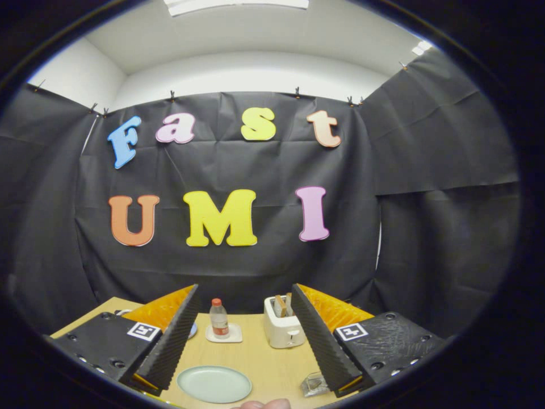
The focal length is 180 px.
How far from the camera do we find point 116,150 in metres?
0.76

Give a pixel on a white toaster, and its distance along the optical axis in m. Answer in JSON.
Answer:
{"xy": [282, 330], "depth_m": 0.413}

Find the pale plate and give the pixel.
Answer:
(214,384)

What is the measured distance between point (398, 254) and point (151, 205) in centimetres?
128.5

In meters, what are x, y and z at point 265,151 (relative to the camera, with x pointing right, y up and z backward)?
(-0.031, 0.308, -0.893)

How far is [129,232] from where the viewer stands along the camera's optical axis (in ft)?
2.38

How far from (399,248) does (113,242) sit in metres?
1.51

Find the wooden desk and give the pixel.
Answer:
(267, 358)

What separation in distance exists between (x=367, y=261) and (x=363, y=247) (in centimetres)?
10.3

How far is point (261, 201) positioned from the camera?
87.0 centimetres

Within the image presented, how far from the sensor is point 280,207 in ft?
2.89

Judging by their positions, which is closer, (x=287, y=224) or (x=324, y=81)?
(x=287, y=224)

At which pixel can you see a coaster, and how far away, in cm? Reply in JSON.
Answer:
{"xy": [224, 333], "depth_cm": 47.2}

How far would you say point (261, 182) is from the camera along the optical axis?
880 millimetres

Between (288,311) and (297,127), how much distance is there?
100.4 cm

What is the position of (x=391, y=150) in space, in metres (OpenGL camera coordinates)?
(0.646, 0.326, -0.780)

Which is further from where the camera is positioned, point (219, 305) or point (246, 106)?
point (246, 106)

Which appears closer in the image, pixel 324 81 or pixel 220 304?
pixel 220 304

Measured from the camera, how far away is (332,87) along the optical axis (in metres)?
1.03

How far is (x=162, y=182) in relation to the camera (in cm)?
79.8

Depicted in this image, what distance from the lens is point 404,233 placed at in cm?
71.0
